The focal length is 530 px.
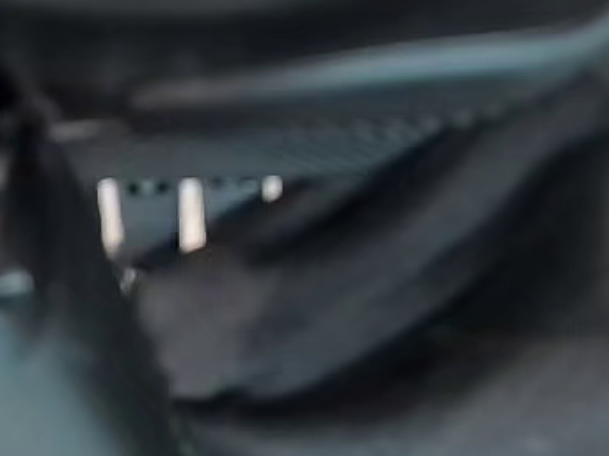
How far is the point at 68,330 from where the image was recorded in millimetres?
57

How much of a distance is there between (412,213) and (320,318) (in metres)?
0.03

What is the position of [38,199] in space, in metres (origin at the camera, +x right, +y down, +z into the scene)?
(-0.029, -0.003, 0.056)

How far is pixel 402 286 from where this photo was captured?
0.329 feet

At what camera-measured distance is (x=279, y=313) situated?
9.8 centimetres

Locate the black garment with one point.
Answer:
[494, 398]

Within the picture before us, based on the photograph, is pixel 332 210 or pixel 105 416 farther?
pixel 332 210

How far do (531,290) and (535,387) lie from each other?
0.71 inches

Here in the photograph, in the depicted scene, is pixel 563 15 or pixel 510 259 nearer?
pixel 563 15

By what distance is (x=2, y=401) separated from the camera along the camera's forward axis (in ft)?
0.18

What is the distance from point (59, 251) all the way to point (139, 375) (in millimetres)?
22

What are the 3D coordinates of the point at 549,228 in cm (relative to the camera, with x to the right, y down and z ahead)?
(4.2, 0.1, 10.2)

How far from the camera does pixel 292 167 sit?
0.07 m

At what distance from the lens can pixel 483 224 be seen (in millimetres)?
103

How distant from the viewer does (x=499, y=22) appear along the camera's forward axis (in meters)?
0.06

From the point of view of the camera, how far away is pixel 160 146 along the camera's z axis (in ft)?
0.21
